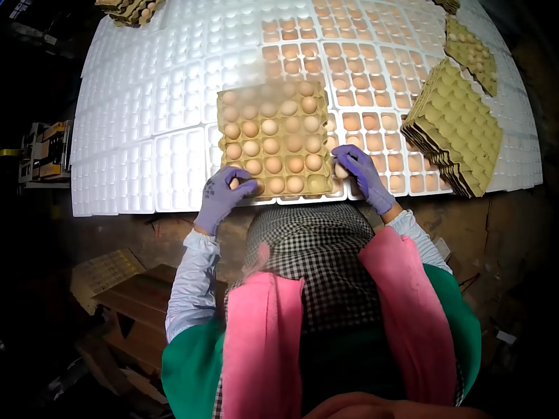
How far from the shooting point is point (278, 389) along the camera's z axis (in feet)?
0.474

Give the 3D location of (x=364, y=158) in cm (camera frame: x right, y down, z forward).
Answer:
(17.1, -10.0, 39.4)

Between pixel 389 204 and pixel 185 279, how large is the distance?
0.415 meters

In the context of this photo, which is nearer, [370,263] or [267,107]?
[370,263]

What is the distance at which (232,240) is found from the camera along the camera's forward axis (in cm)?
138.6

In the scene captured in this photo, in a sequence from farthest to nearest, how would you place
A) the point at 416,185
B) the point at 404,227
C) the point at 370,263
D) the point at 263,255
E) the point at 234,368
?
the point at 416,185 → the point at 404,227 → the point at 263,255 → the point at 370,263 → the point at 234,368

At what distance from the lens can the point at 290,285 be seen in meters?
0.253

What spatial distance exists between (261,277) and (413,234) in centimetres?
30.5

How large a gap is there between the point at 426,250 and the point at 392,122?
1.261ft

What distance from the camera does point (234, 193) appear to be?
16.22 inches

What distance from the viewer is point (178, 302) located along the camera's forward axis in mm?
335

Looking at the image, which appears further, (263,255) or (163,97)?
(163,97)

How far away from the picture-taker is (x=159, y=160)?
0.581 metres

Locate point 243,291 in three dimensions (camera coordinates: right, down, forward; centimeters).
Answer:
(-4.1, 9.6, 23.4)

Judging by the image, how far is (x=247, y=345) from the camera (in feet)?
0.601

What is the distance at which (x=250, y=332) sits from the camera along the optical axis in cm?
19.5

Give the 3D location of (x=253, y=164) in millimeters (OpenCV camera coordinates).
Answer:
(-64, -109, 512)

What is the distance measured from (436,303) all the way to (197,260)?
0.385m

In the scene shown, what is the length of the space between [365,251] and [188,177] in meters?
0.509

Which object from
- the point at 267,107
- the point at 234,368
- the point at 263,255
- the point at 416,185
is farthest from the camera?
the point at 416,185

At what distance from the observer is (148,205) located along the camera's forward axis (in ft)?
1.945

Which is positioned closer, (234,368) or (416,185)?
(234,368)

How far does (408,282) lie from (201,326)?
0.298m
